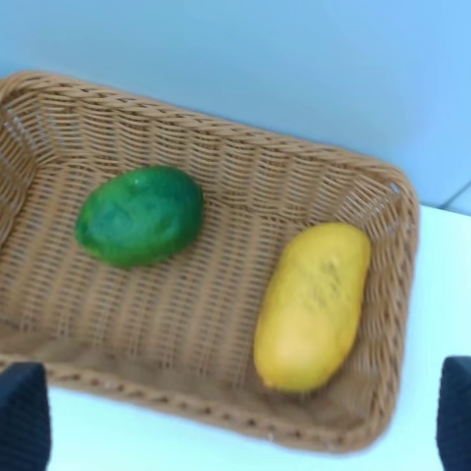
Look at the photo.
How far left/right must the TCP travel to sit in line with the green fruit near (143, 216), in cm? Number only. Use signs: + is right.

-5.6

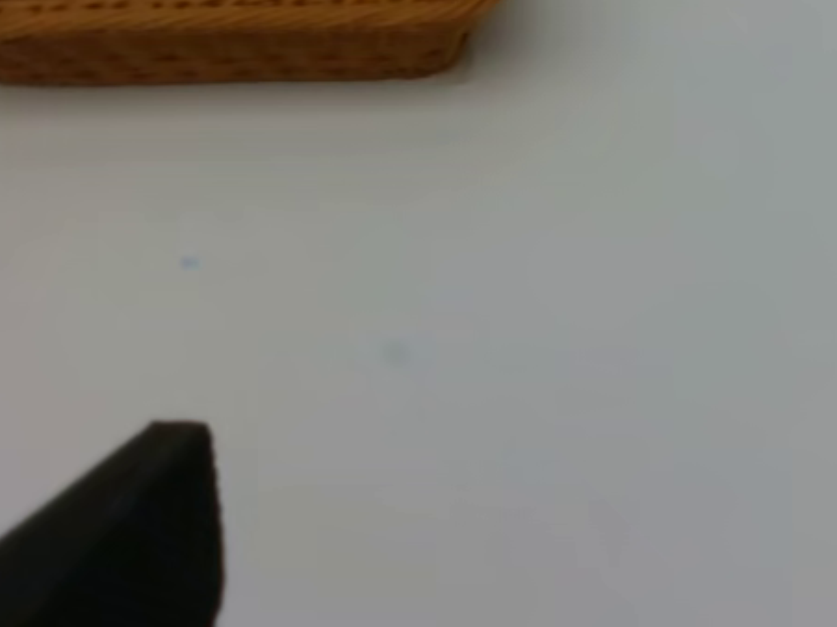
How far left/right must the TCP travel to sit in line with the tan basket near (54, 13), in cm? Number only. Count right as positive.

-21.4

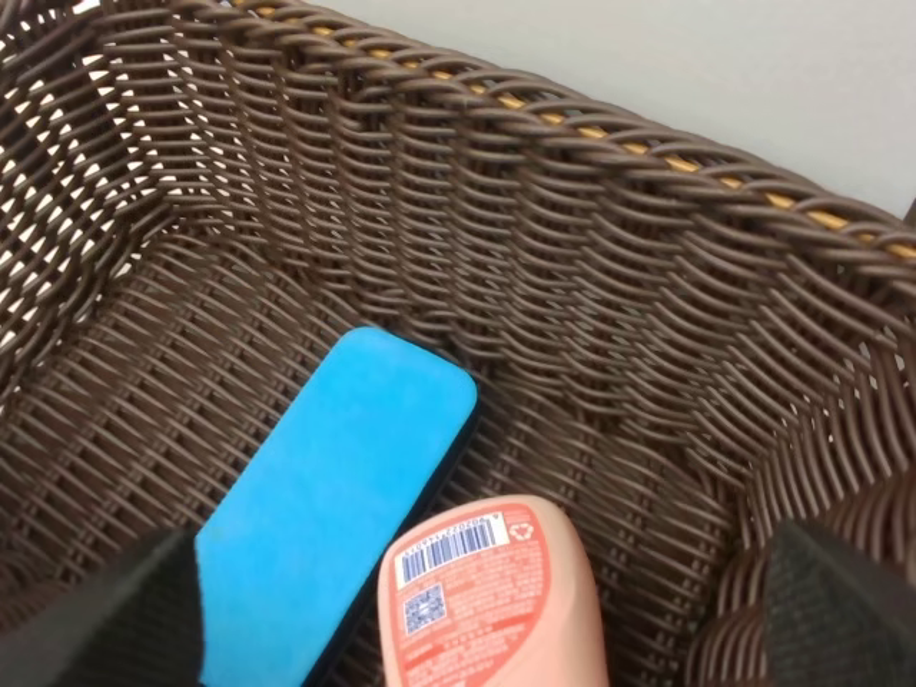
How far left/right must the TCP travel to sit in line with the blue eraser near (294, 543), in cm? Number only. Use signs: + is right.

-5.3

